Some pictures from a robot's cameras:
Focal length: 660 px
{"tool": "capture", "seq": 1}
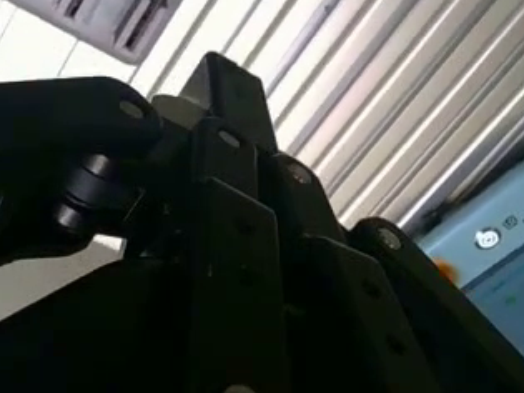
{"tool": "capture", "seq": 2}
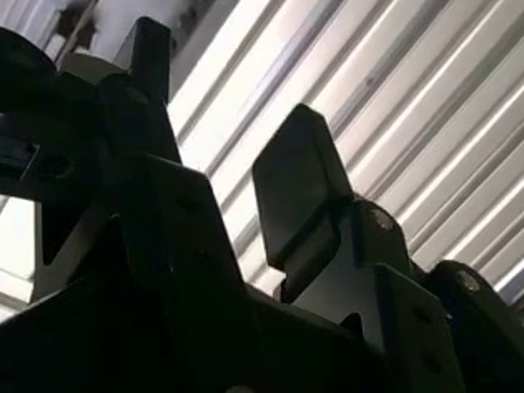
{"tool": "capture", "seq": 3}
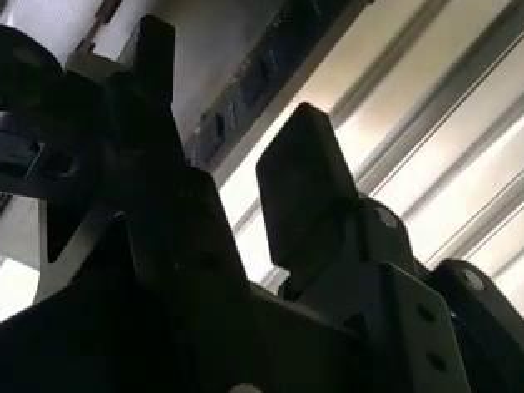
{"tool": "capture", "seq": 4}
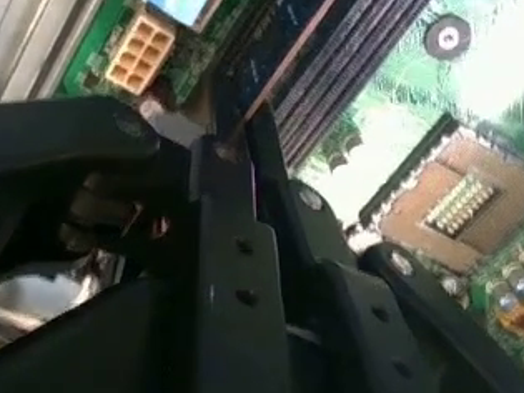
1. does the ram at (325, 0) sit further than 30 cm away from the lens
No.
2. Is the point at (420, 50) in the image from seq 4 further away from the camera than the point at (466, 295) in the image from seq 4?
No.
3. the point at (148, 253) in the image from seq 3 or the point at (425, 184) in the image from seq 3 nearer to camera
point at (148, 253) in the image from seq 3
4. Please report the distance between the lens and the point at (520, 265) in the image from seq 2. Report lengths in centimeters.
37.8
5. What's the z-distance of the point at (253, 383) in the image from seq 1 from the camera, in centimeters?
7.0
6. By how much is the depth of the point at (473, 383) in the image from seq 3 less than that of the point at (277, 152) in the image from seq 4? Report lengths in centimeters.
3.0
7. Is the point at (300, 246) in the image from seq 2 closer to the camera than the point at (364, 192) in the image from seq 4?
Yes.
